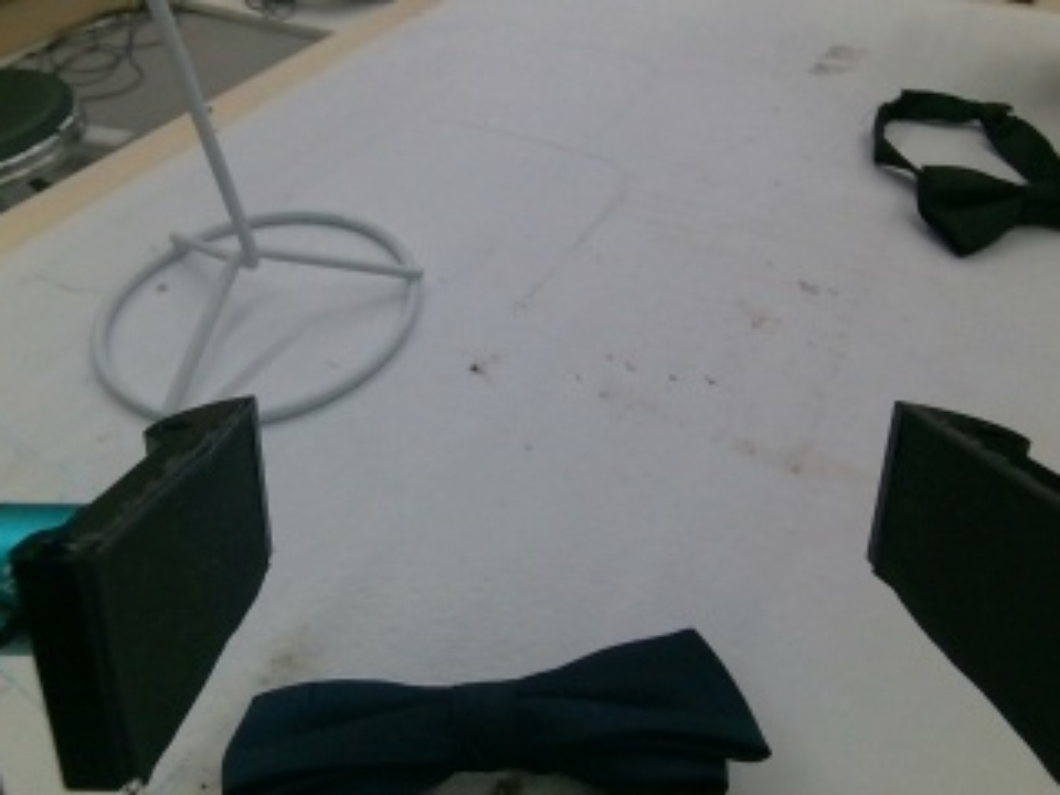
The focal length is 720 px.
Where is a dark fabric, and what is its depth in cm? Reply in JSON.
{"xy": [631, 720], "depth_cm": 15.4}
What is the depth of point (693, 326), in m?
0.290
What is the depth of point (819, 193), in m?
0.351
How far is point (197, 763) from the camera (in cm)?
18.6
